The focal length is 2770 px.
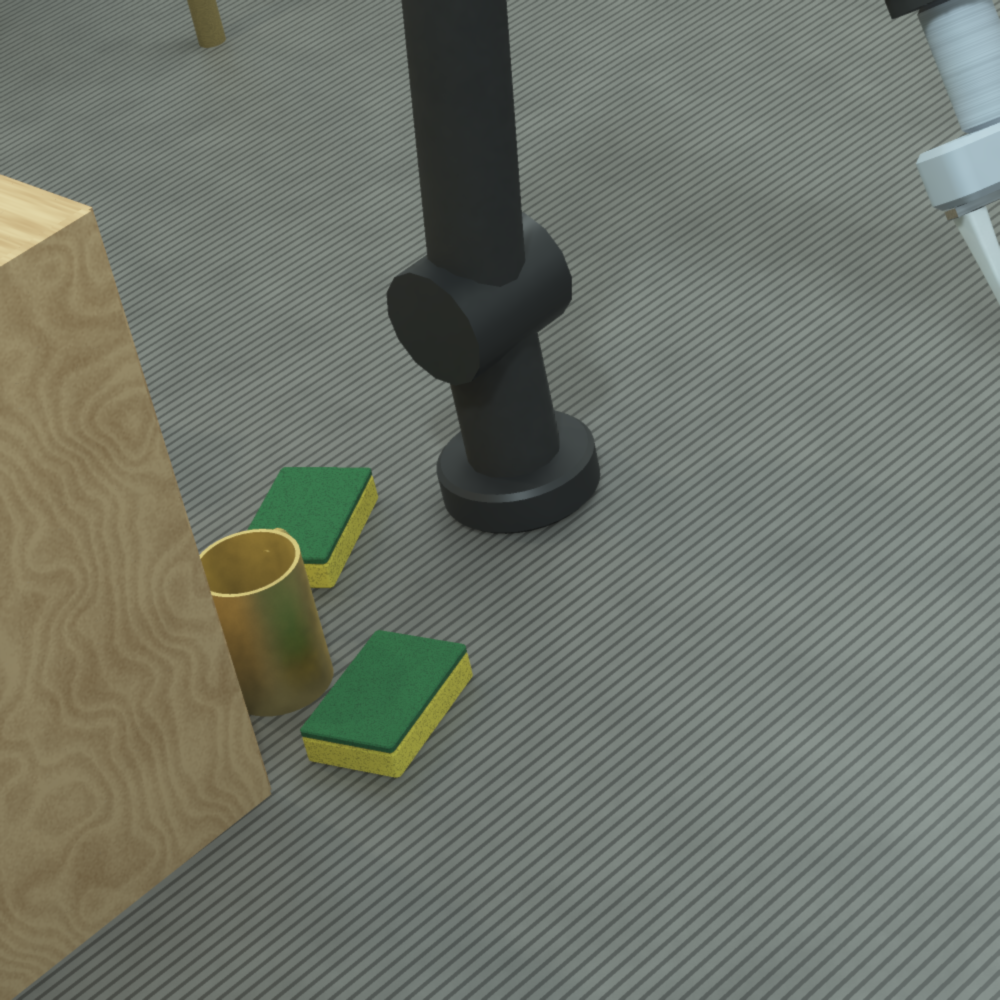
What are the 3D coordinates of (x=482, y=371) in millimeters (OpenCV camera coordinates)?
(-12, -90, 1933)

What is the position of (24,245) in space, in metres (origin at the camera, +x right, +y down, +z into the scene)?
(-0.266, -0.142, 1.549)

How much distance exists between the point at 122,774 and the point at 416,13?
1.698 ft

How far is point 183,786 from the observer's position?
5.763ft

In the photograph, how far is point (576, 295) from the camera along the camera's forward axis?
7.425 feet

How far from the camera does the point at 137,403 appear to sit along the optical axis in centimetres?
163.5

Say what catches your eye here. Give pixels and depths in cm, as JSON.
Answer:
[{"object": "mug", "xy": [268, 620], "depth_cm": 184.0}]

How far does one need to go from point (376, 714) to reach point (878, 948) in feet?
1.276

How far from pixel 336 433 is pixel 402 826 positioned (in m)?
0.476

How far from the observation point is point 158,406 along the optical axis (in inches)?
88.31

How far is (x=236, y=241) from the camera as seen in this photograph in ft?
8.029

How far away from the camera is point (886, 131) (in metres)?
2.391

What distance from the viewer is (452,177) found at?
6.068ft

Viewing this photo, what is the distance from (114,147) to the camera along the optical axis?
2647 millimetres

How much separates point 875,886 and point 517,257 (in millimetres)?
523

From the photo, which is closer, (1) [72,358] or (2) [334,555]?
(1) [72,358]

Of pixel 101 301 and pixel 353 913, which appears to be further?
pixel 353 913
